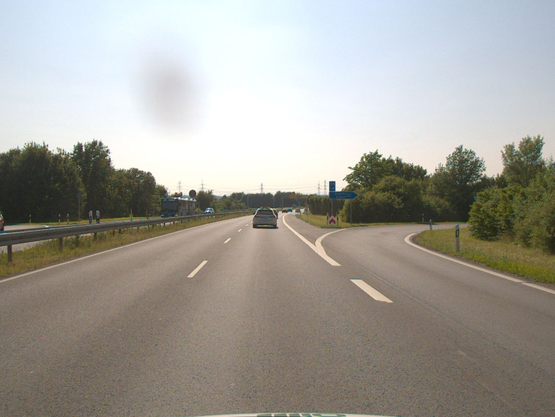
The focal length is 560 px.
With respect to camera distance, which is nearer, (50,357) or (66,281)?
(50,357)

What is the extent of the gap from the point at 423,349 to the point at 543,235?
21463 mm

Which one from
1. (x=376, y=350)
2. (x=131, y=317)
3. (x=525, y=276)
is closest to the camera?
(x=376, y=350)

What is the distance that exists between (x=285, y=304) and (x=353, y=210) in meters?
56.7

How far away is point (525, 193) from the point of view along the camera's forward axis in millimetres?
34188

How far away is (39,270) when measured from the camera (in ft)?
43.0

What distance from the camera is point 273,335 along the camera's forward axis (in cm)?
681

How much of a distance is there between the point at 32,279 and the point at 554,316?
32.5 feet

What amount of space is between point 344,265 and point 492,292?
4.97m

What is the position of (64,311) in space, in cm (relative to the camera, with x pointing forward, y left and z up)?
(820, 313, -144)

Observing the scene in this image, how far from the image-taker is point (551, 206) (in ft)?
84.4

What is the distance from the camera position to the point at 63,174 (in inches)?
3015

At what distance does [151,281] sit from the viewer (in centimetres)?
1170

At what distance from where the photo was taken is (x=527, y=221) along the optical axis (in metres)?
27.4

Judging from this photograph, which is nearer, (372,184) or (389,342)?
(389,342)

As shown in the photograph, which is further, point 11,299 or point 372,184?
point 372,184

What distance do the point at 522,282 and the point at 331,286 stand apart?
4585 mm

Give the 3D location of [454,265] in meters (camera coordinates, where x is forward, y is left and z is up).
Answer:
(16.18, -5.09, -1.57)

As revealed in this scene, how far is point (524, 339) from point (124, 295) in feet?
21.2

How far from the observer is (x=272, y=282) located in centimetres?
1164

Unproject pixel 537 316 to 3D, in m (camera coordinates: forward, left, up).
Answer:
(8.51, -3.92, -1.55)

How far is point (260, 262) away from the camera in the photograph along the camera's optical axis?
1598 cm

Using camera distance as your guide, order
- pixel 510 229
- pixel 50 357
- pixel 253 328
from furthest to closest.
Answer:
1. pixel 510 229
2. pixel 253 328
3. pixel 50 357
